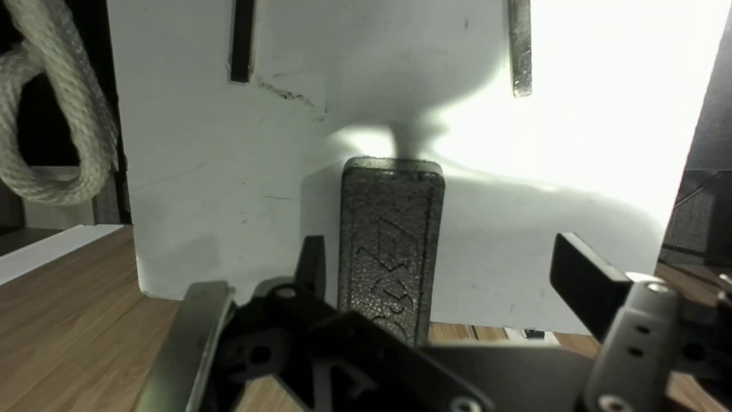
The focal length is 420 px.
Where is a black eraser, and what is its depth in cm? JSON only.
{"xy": [389, 229], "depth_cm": 20.8}
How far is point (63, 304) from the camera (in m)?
0.755
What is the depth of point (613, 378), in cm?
7.4
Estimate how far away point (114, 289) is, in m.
0.819
